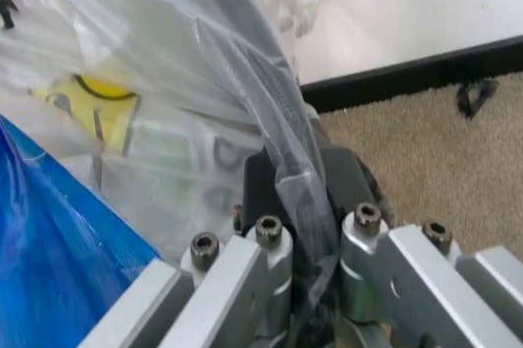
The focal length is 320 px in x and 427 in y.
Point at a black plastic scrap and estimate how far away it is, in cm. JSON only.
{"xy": [472, 95], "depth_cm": 50.1}
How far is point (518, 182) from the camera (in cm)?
41.7
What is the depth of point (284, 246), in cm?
8.9
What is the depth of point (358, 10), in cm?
45.0
